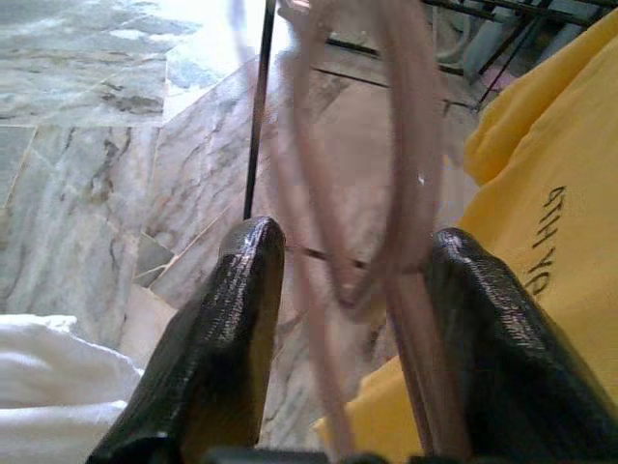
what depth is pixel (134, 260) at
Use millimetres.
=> Pixel (134, 260) has a depth from the camera of 869 millimetres.
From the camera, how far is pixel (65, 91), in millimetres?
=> Pixel (65, 91) lies at roughly 1090 millimetres from the camera.
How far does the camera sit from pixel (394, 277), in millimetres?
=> Measured from the camera, pixel (394, 277) is 94 millimetres away.
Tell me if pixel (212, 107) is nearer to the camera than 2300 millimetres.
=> Yes.
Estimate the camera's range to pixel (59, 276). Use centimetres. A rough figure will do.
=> Looking through the camera, pixel (59, 276) is about 83 centimetres away.
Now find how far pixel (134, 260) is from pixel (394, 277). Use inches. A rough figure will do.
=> A string stretched from pixel (394, 277) to pixel (134, 260) would measure 35 inches.
